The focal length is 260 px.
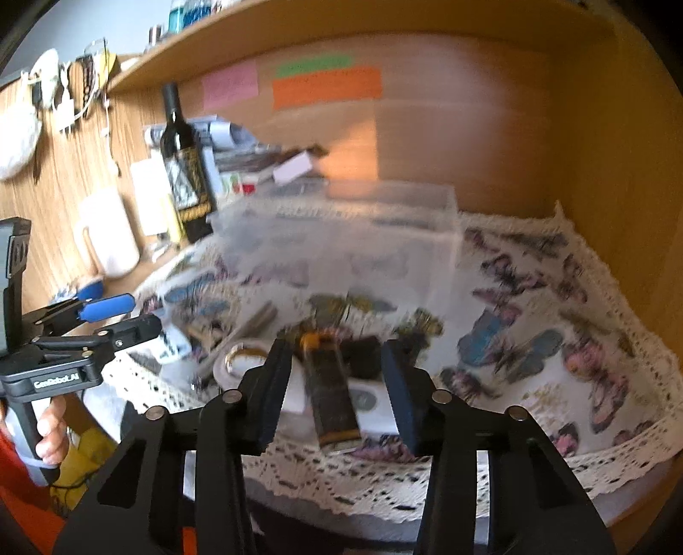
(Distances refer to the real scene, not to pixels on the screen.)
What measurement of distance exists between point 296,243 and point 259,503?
29.5 centimetres

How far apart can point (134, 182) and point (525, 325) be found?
0.633m

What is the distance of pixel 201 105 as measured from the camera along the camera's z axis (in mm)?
432

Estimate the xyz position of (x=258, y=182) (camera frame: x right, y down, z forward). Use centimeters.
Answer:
(-12.9, -16.9, 40.4)

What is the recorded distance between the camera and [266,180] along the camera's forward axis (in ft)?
1.378

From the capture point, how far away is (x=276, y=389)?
0.088 m

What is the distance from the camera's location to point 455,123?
1.141 feet

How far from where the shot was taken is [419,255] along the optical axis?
21.8cm

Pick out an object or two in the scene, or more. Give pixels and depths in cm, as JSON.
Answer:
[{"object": "dark bar", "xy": [333, 393], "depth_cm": 12.8}]

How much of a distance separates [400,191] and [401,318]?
0.185m

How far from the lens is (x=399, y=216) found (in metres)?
0.392

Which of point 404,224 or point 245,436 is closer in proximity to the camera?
point 245,436

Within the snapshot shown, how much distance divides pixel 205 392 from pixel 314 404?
9.4cm

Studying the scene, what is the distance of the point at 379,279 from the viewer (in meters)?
0.253

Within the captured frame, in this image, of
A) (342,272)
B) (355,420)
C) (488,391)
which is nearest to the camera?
(355,420)

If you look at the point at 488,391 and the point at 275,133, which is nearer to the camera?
the point at 488,391

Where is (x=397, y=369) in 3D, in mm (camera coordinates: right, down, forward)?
(23, 32, 93)

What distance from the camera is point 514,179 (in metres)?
0.361
